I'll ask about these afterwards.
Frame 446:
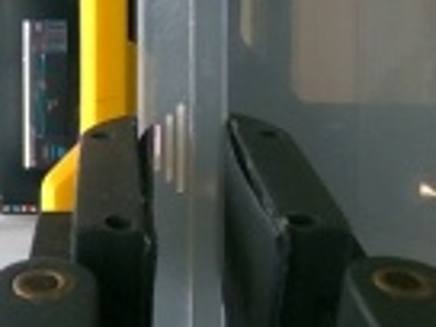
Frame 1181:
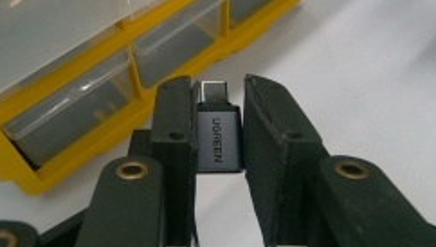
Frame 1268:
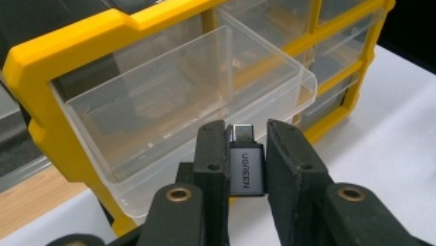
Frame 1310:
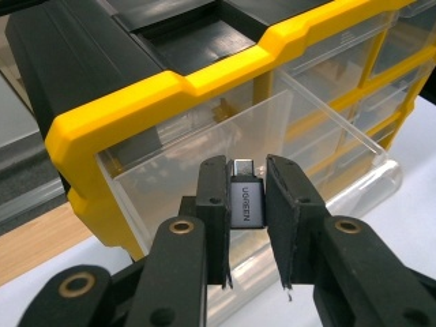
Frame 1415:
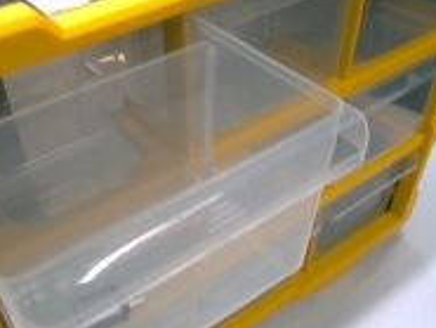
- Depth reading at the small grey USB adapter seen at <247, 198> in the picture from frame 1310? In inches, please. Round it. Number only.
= 4
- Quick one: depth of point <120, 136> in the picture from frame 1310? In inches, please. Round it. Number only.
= 6
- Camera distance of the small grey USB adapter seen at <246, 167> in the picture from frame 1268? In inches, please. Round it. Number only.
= 4
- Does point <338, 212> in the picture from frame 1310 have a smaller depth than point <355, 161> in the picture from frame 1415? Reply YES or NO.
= YES
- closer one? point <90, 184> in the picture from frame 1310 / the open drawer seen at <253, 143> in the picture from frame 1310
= point <90, 184> in the picture from frame 1310
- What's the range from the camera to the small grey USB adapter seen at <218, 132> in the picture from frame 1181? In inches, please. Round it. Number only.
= 4
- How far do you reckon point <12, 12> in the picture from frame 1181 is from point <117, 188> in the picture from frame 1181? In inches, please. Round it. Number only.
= 4
